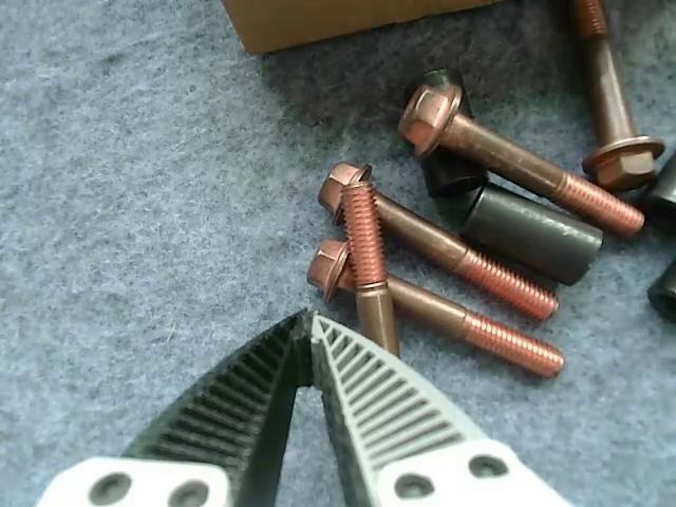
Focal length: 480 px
The distance from the camera to the bolts at (456,252) comes out to 5.3 inches.
From the look of it, the surface at (615,52) is 5.9 inches from the camera.
The z-distance from the camera to the surface at (454,180) is 5.2 inches.
The distance from the camera to the surface at (14,322) is 6.2 inches.
The surface at (26,476) lies at roughly 5.9 inches from the camera.
The range from the camera to the surface at (608,254) is 5.5 inches.
